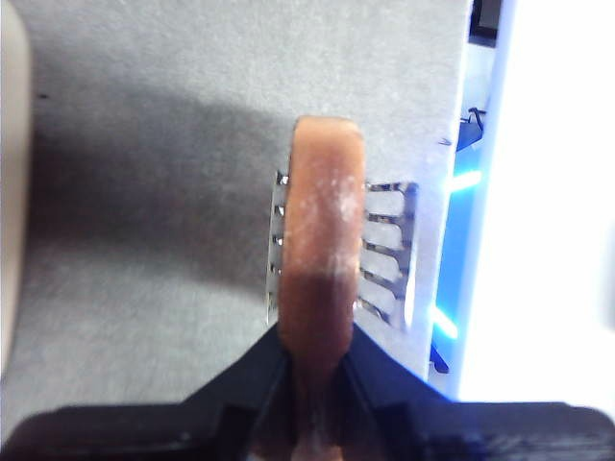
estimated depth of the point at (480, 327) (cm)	29.6
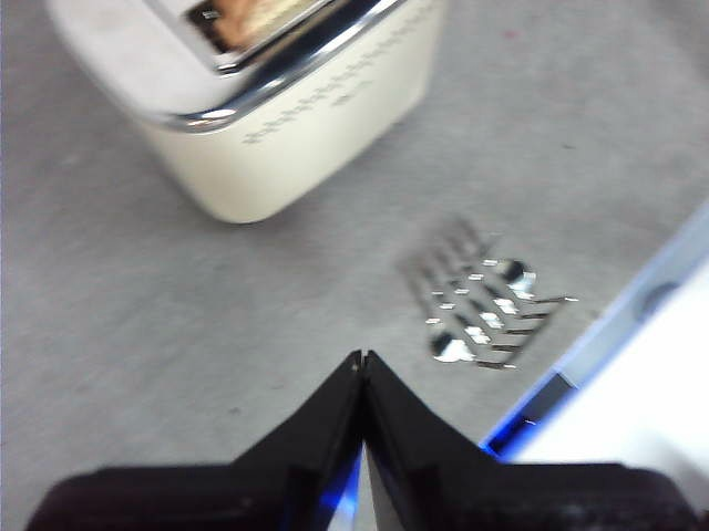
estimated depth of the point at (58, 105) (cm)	47.6
